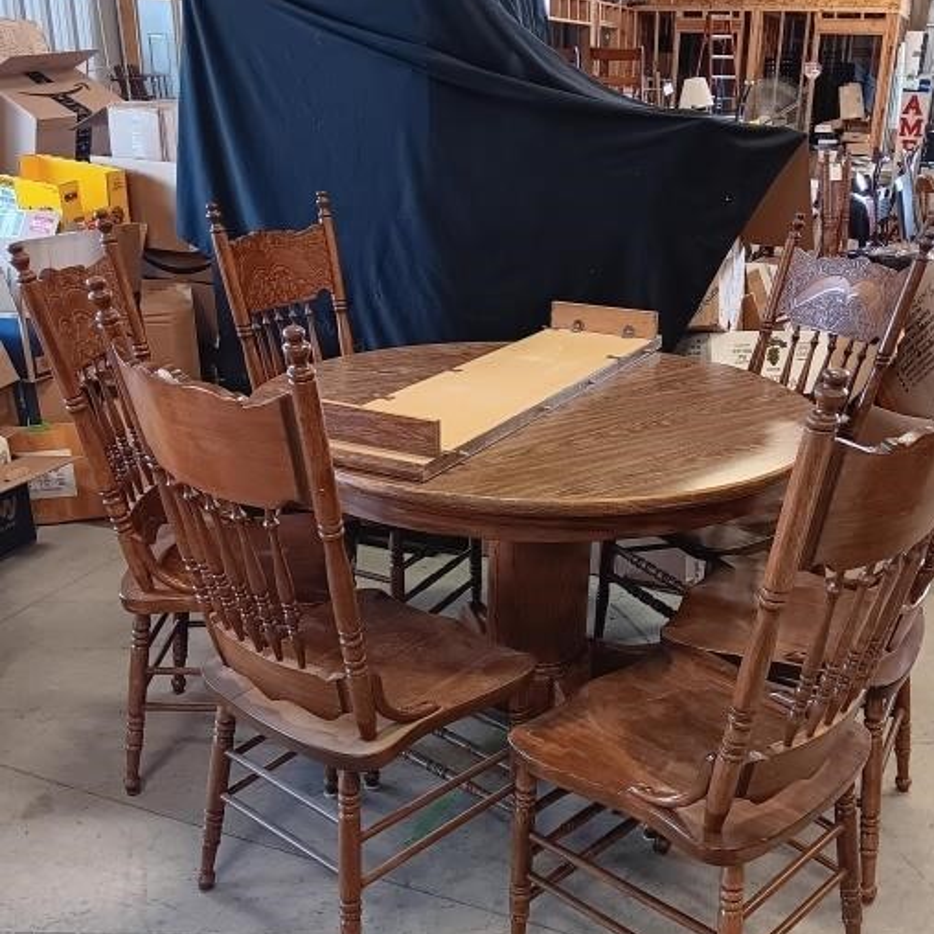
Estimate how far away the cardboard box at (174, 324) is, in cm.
402.1
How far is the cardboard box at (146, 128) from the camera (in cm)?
439.8
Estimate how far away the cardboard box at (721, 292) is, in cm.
346.1
